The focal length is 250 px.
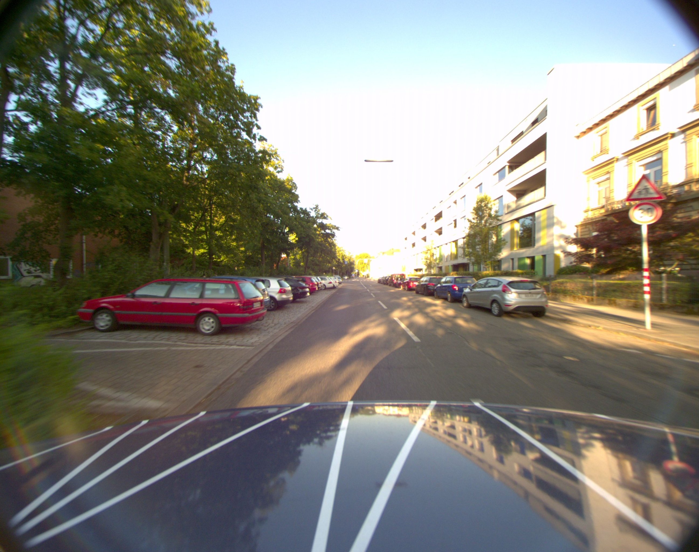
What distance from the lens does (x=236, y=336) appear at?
274 inches

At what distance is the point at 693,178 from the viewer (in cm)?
1239

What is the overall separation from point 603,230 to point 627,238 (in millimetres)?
1546

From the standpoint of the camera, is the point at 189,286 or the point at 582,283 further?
the point at 582,283

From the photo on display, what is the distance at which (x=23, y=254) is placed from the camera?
1476 cm

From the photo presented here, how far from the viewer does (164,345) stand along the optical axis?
5.83 m

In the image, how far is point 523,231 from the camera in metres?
24.7

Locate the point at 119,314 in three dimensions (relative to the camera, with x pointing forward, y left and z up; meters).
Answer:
(6.10, 5.74, -0.90)

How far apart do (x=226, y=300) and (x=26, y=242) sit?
1886 cm

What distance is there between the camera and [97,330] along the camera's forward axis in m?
6.09

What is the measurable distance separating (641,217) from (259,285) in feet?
38.2

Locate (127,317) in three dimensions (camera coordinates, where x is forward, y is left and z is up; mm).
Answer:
(6108, 5555, -964)

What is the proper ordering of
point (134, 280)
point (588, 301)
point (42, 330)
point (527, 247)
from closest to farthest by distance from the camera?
point (42, 330) < point (134, 280) < point (588, 301) < point (527, 247)

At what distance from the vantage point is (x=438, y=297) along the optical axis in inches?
620

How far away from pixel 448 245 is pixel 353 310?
3362 centimetres

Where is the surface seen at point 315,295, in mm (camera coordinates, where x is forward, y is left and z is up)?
(20725, 2961, -1398)

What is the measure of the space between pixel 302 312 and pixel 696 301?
15165 mm

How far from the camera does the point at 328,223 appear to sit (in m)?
33.8

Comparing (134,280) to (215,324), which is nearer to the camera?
(215,324)

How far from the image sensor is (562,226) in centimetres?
1881

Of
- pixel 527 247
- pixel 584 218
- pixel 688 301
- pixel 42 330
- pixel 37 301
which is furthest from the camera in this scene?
pixel 527 247

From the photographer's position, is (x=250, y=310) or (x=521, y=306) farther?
(x=521, y=306)

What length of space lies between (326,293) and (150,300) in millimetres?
16829
